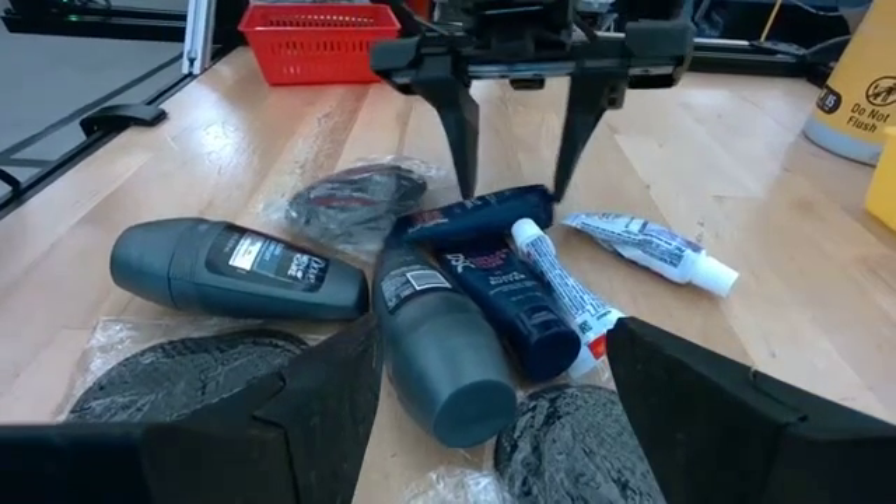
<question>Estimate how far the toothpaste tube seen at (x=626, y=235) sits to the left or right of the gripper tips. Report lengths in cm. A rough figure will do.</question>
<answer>9 cm right</answer>
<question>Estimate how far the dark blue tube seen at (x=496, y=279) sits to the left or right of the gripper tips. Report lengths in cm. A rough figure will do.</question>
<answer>1 cm right</answer>
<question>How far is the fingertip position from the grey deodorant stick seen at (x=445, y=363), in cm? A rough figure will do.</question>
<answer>5 cm</answer>
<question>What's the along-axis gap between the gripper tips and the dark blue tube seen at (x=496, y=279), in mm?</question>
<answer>106 mm</answer>
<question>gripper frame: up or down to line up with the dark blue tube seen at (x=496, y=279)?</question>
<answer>down</answer>
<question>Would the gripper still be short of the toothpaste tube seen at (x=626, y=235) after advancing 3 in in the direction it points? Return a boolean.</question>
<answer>true</answer>
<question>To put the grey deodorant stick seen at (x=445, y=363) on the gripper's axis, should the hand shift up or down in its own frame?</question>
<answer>down</answer>
